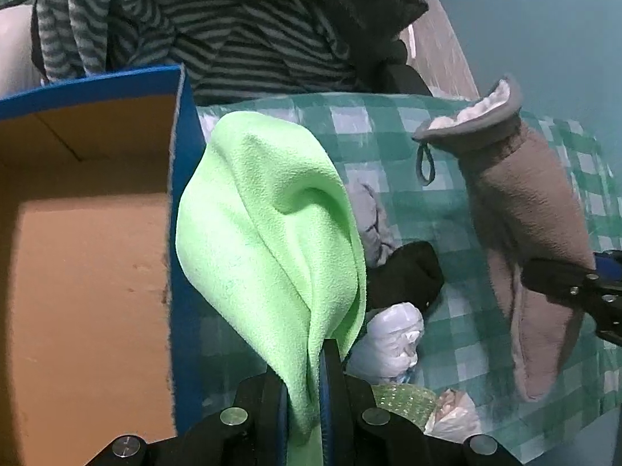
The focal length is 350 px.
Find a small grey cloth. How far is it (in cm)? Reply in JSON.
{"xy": [370, 215], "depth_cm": 24.4}
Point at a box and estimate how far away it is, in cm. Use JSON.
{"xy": [53, 312], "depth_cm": 24.6}
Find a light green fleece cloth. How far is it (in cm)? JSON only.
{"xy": [268, 242], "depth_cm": 11.6}
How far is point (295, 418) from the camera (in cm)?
9.9
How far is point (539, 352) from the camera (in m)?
0.171
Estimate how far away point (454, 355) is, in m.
0.281
